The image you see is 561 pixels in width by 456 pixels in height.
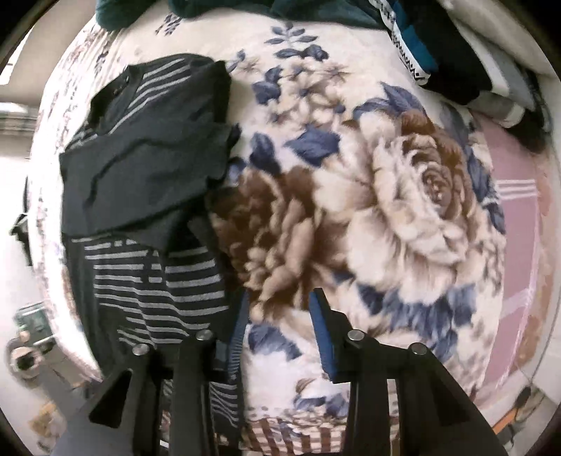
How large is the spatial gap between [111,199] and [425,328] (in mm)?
478

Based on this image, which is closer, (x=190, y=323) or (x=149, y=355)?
(x=149, y=355)

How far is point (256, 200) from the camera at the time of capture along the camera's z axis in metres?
0.230

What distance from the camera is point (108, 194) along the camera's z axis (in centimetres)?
25.3

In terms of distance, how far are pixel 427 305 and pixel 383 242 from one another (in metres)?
0.099

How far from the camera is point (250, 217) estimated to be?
233mm

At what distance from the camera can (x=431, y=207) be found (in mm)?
192

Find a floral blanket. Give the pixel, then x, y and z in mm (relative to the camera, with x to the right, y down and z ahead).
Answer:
(403, 196), at (129, -44, 198)

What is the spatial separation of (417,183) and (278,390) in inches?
12.43

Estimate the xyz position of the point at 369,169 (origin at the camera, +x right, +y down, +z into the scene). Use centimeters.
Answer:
(9.1, -7.2, 20.3)

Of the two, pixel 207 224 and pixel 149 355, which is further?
pixel 207 224

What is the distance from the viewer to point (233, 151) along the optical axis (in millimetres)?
232

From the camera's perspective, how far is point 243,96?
22.1 centimetres

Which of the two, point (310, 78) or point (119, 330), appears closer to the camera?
point (310, 78)

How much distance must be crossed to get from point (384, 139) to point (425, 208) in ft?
0.287

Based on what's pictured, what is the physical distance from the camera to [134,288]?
10.40 inches

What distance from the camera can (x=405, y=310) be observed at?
0.677 feet

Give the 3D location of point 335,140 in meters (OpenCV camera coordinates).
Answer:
(0.056, -0.104, 0.206)
